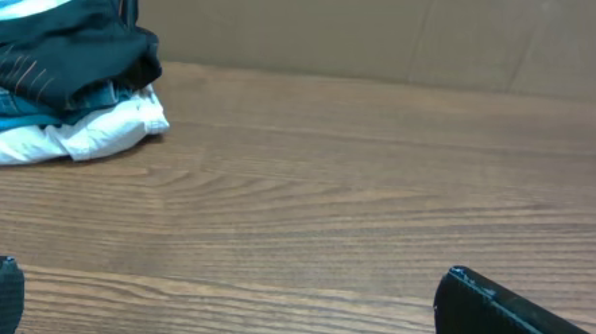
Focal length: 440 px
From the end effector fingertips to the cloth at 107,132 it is 32.0 centimeters.
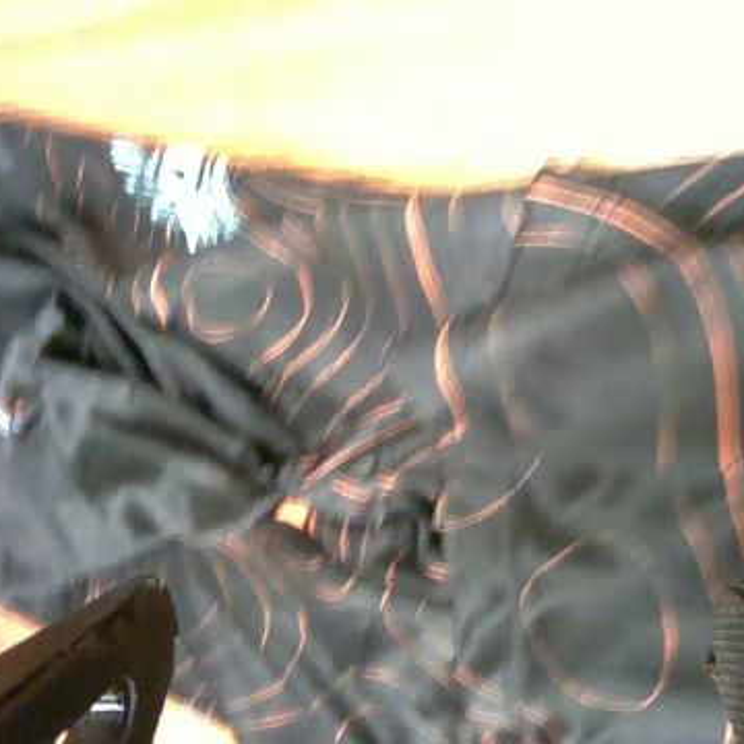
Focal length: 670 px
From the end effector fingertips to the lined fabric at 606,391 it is 8.0 centimeters.
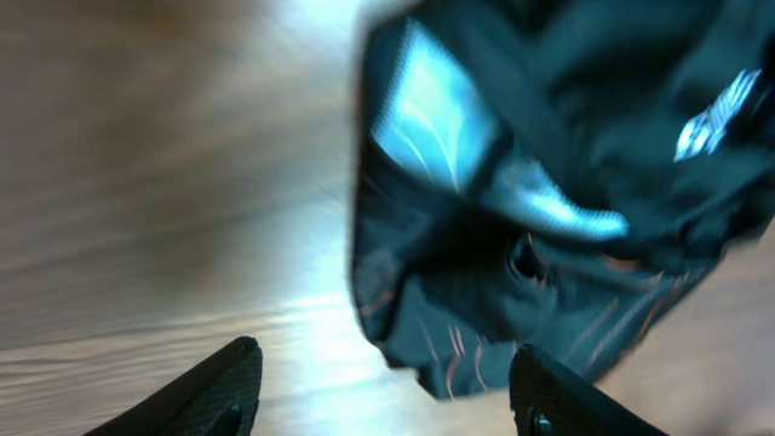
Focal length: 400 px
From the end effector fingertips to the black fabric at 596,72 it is 15.3 centimeters.
